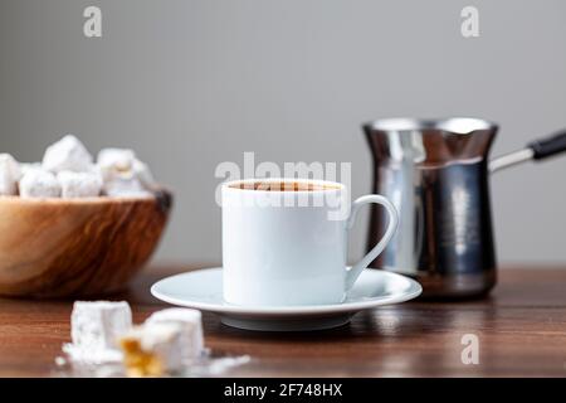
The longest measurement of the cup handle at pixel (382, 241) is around 4 cm.
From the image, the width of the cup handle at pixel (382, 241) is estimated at 2 cm.
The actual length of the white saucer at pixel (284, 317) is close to 12 cm.
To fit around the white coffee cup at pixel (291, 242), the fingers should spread 5 cm.
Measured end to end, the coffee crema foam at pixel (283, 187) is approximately 5 cm.
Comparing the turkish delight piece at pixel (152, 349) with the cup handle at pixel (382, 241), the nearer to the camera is the turkish delight piece.
